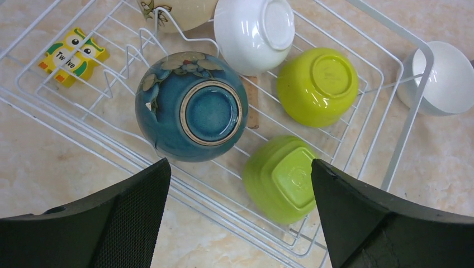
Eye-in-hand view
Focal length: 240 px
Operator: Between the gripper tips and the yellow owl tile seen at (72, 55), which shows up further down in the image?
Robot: the gripper tips
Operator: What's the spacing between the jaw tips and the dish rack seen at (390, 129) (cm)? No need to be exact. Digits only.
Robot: 35
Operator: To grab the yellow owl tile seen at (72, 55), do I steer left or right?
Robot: left
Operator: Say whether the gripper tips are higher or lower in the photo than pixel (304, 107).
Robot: lower
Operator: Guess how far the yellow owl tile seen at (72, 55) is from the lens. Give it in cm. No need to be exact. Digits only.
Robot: 30
